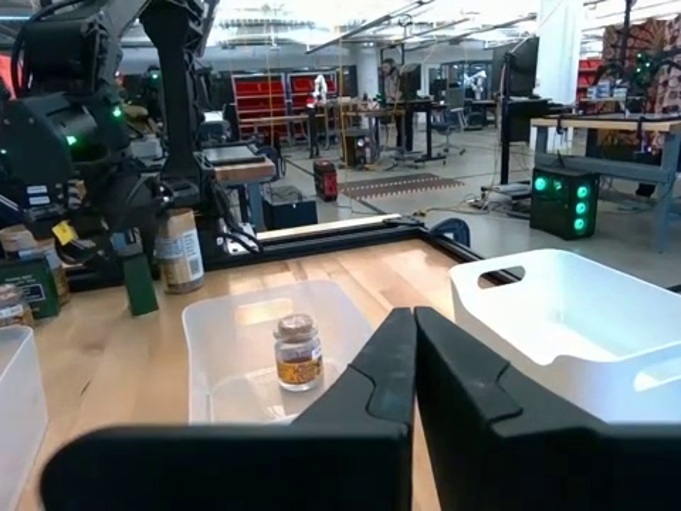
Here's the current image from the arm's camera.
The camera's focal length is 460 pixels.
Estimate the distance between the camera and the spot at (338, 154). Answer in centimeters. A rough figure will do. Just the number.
521

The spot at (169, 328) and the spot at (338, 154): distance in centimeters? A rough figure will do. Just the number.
481

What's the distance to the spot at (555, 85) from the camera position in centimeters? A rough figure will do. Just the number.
344

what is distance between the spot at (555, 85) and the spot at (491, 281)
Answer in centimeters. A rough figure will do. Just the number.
351

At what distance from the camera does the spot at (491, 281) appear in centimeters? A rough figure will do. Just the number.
55

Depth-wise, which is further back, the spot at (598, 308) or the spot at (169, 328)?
spot at (169, 328)

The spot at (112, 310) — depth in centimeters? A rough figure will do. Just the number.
62

